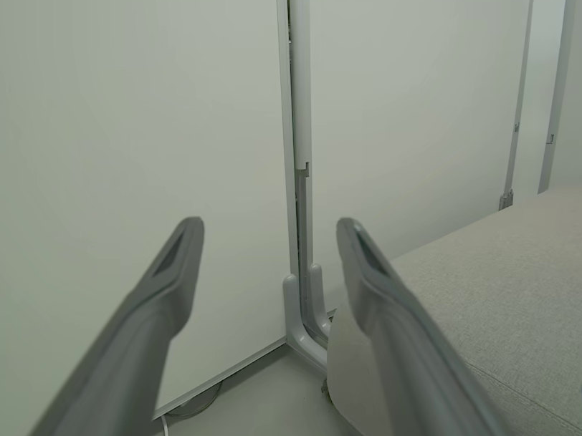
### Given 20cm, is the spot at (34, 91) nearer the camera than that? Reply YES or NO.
NO

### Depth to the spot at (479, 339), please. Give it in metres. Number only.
0.448

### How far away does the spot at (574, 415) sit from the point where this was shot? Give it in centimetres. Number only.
35.1

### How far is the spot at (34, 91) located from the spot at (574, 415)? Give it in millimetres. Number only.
738

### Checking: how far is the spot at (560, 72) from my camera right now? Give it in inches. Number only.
47.5

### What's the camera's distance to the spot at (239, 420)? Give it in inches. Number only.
30.0

